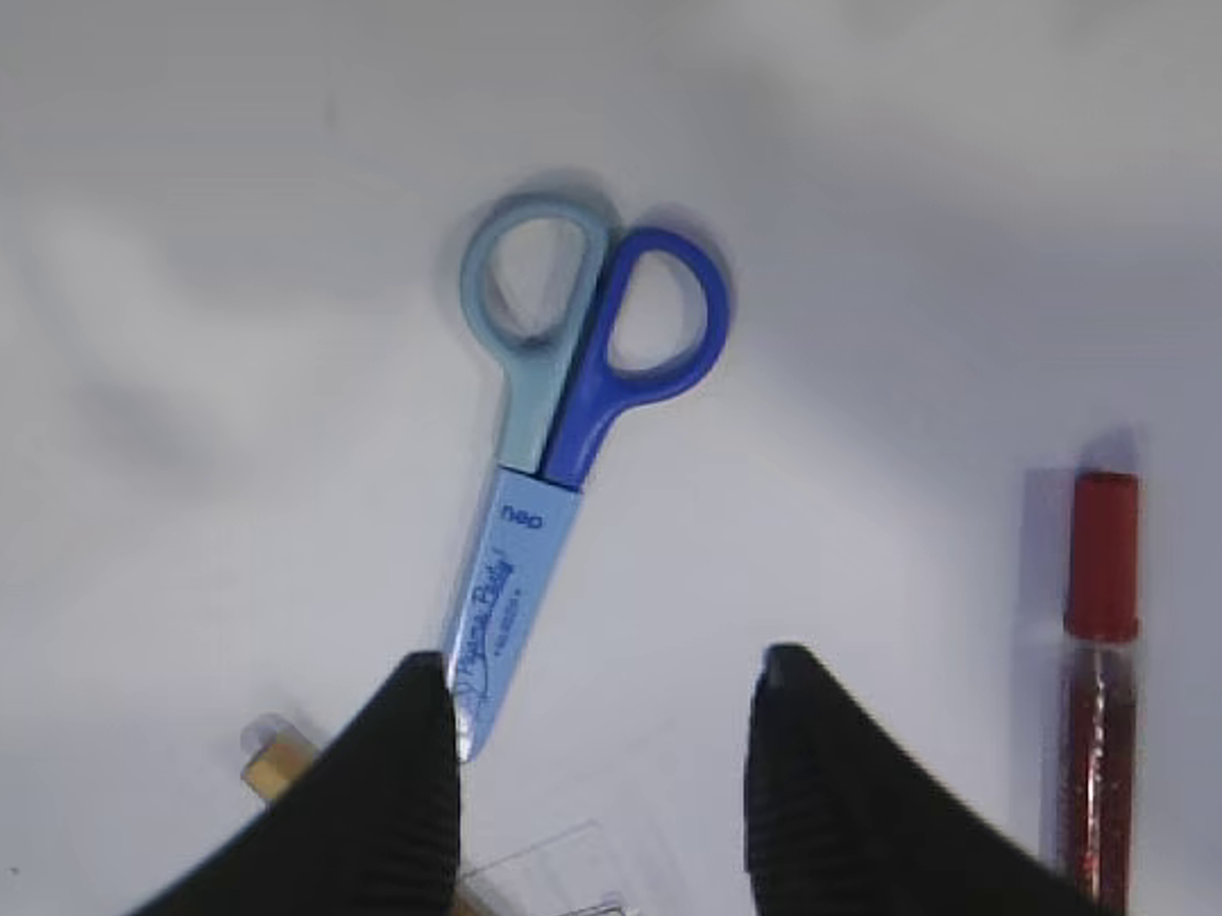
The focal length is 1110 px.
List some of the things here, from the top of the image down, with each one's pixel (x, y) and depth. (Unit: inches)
blue scissors: [563, 393], 8.6 in
red marker pen: [1100, 611], 8.7 in

